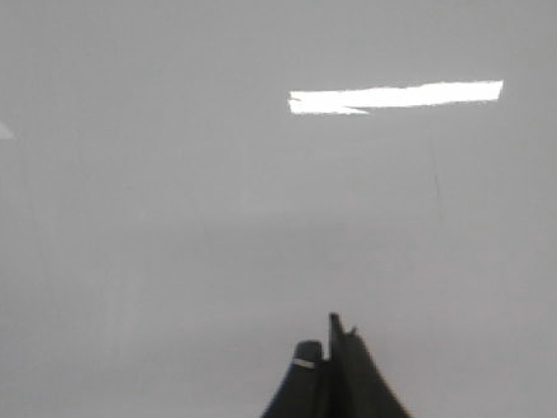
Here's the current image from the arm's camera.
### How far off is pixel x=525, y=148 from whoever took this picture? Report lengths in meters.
Roughly 0.337 meters from the viewpoint.

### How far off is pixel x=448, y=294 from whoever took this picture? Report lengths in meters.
Roughly 0.353 meters from the viewpoint.

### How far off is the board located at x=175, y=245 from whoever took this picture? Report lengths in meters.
Roughly 0.360 meters from the viewpoint.

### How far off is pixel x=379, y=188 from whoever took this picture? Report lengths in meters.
Roughly 0.347 meters from the viewpoint.

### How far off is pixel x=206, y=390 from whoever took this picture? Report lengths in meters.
Roughly 0.372 meters from the viewpoint.

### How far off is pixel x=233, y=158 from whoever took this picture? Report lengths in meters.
Roughly 0.351 meters from the viewpoint.

